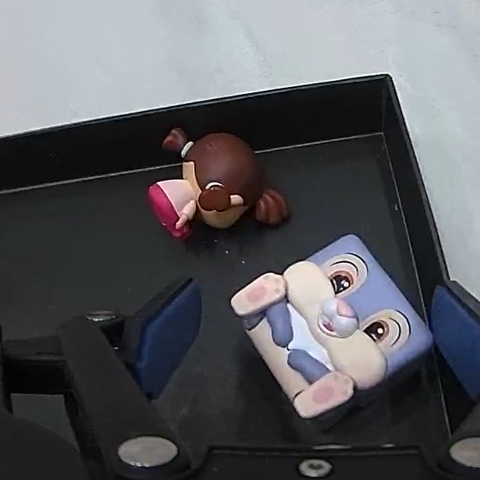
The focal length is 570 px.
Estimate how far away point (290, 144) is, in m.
0.229
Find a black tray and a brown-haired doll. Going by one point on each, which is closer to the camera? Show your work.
Black tray: pixel (35, 230), depth ~ 21.5 cm
Brown-haired doll: pixel (221, 182), depth ~ 19.3 cm
Comparison: 19.3 < 21.5
Answer: brown-haired doll
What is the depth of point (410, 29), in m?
0.254
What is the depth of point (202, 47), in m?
0.266
